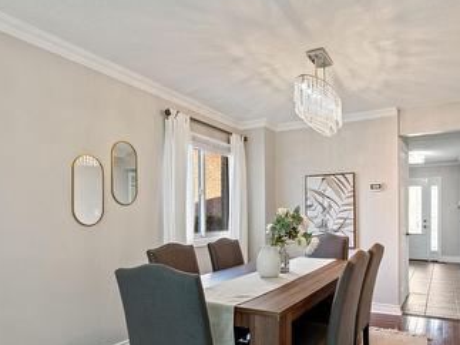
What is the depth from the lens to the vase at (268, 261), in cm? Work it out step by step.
Edges: (268, 245), (268, 278)
Physical size across the view ≈ 23.4 cm
Size in the image = 278 − 245 = 33 px
Focal length ≈ 360 px
Distance from the camera = focal length × physical size / size in the image = 360 × 23.4 / 33 = 255.3 cm
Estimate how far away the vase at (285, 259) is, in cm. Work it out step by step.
Edges: (285, 246), (285, 273)
Physical size across the view ≈ 21.4 cm
Size in the image = 273 − 246 = 27 px
Distance from the camera = focal length × physical size / size in the image = 360 × 21.4 / 27 = 285.3 cm
